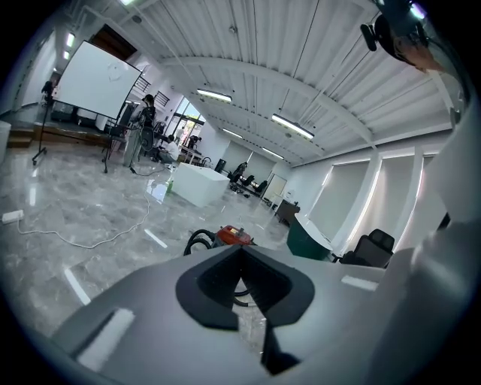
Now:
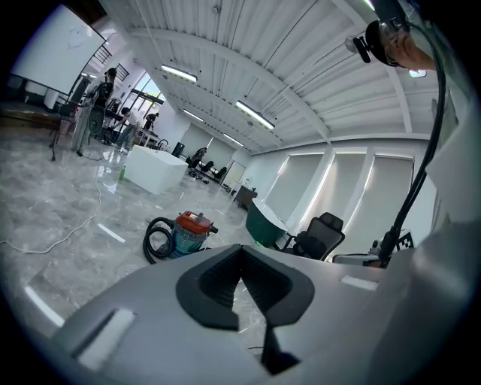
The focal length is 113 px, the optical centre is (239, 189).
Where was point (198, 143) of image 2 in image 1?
[239, 159]
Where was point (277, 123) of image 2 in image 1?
[316, 132]
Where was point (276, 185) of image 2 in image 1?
[320, 198]
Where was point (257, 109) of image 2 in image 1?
[294, 120]
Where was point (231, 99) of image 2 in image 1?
[266, 114]
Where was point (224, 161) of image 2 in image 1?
[264, 175]
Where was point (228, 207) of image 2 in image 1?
[269, 222]
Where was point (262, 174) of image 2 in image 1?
[305, 187]
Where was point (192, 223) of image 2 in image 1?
[232, 238]
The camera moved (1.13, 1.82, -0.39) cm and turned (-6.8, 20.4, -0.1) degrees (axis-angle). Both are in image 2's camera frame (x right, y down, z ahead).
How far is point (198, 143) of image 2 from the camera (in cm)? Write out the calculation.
Match in image 1: (239, 159)
Lens distortion: small
With the camera's turn undone = (239, 159) rotated by (6.8, -20.4, 0.1) degrees = (196, 141)
Shift in x = 196 - 198 = -2 px, too small to triangulate
Depth by eye ≈ 581.7 cm
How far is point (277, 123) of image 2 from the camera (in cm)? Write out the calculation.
Match in image 1: (316, 132)
Lens distortion: too large to triangulate
Depth by eye ≈ 302.1 cm
